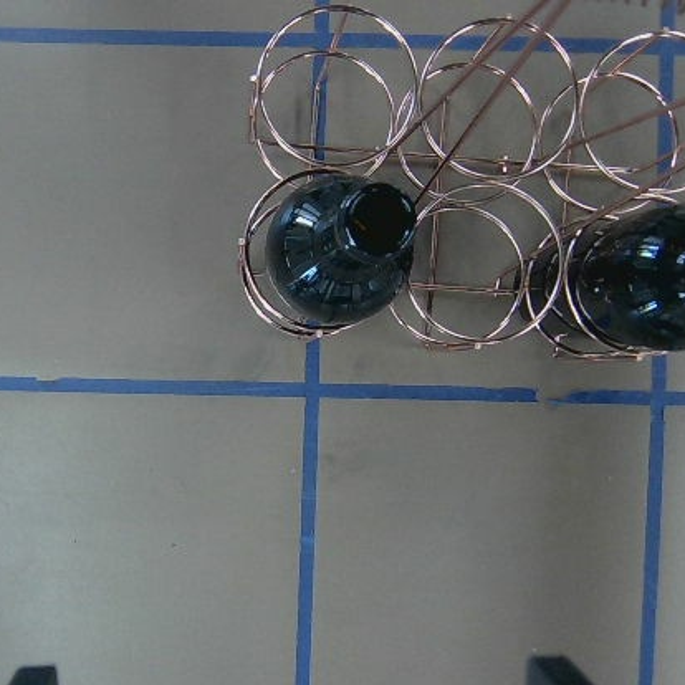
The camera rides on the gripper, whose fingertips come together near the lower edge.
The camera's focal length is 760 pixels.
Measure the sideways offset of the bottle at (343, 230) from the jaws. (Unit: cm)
Laterally, the bottle at (343, 230) lies away from the gripper tips by 2.8 centimeters to the right.
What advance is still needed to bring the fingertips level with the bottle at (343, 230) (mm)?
The approach-axis offset between the TCP and the bottle at (343, 230) is 124 millimeters.
